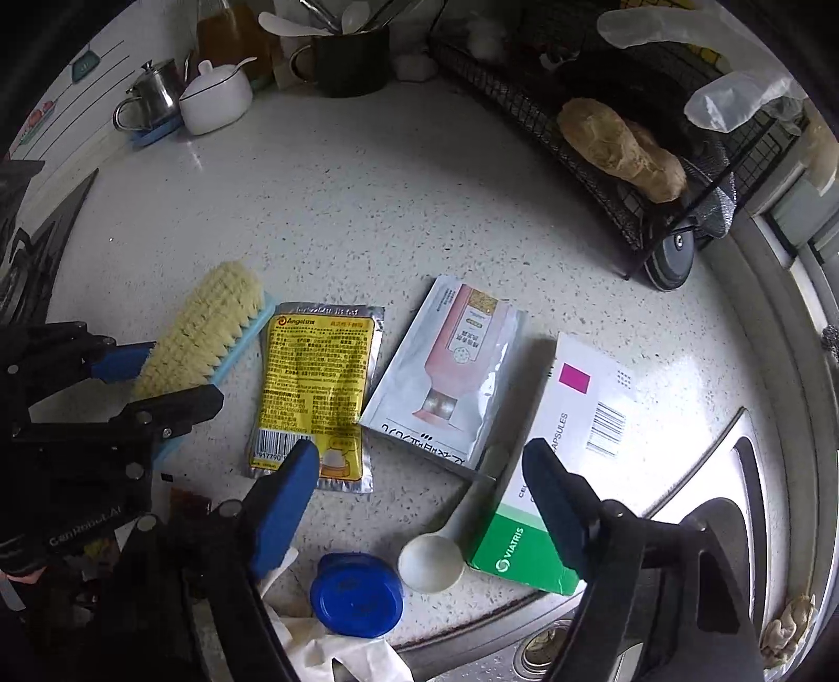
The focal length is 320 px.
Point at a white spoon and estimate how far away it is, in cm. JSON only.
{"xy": [436, 559], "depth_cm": 13.4}
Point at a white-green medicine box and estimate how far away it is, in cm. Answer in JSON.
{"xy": [567, 451], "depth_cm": 13.4}
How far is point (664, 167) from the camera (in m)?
0.134
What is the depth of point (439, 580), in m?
0.131
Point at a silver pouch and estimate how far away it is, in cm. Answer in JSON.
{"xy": [451, 373], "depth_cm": 17.0}
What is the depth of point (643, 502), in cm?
14.8
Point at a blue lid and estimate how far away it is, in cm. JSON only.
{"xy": [357, 596], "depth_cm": 11.1}
